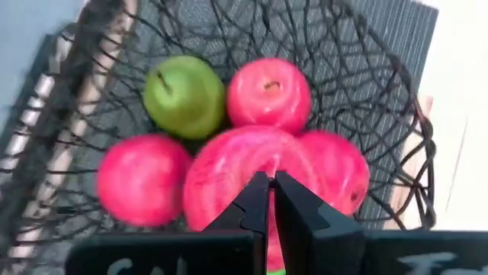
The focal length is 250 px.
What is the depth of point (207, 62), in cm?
28.0
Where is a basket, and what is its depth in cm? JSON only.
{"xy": [80, 113], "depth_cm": 26.8}
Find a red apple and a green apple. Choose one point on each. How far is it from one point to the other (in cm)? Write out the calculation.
Red apple: pixel (268, 92), depth ≈ 21.0 cm
Green apple: pixel (184, 98), depth ≈ 19.6 cm
Offset in the image plane ≈ 6.9 cm
Depth offset = 21.0 - 19.6 = 1.4 cm
Distance = sqrt(offset in the image plane^2 + depth offset^2) = sqrt(6.9^2 + 1.4^2) = 7.0 cm
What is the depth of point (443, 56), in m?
0.31
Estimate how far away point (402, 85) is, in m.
0.30
